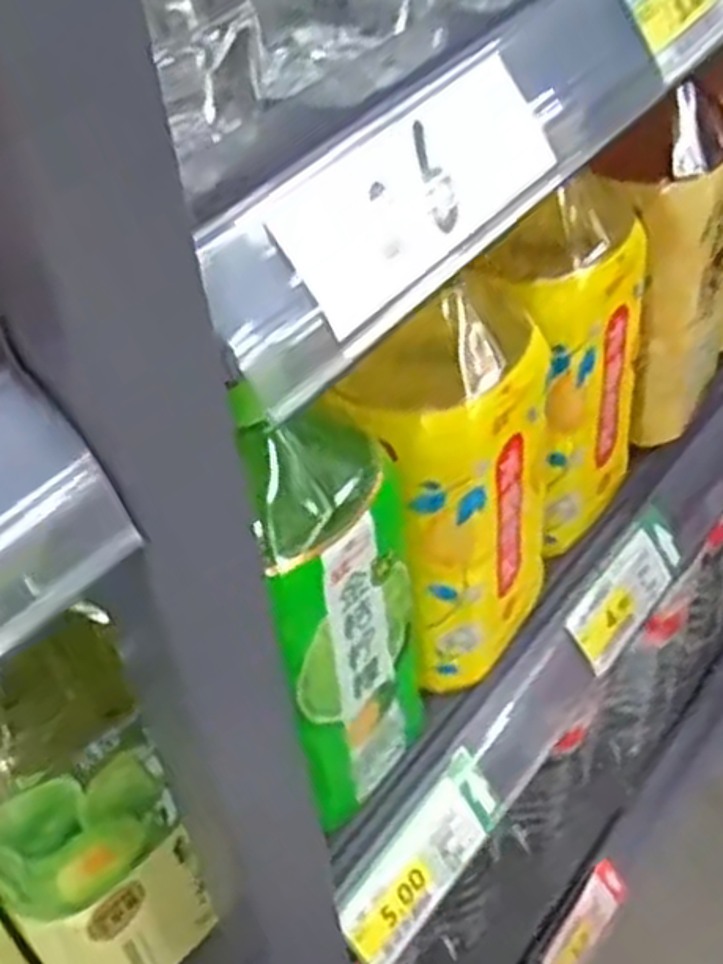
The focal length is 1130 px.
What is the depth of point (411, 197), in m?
0.28
